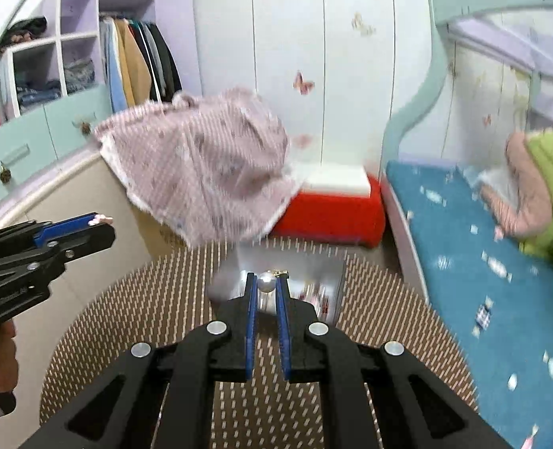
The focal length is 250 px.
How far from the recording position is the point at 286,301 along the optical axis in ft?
0.32

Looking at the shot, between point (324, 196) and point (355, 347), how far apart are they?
1194 millimetres

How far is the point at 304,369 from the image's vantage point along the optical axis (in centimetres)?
6.3

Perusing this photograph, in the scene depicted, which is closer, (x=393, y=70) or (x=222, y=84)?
(x=393, y=70)

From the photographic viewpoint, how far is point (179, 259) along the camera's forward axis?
38.7 centimetres

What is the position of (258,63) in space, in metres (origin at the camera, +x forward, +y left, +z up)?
(1.177, 0.092, 0.913)

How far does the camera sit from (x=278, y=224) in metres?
1.36

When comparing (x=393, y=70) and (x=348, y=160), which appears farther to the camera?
(x=348, y=160)

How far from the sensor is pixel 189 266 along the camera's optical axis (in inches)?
14.67

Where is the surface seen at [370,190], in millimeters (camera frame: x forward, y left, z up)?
(1199, -487, 172)

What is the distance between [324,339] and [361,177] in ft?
4.45

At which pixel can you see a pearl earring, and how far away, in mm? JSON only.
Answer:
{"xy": [266, 281], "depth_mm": 124}

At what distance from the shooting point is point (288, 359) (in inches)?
2.68

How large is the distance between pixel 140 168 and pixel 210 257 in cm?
66.7

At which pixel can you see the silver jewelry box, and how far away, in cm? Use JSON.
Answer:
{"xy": [305, 279], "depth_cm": 32.5}

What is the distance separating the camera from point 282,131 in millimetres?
1147

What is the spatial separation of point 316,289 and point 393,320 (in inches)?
4.53

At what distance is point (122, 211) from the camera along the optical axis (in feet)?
3.17

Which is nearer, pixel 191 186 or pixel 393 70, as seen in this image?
pixel 191 186
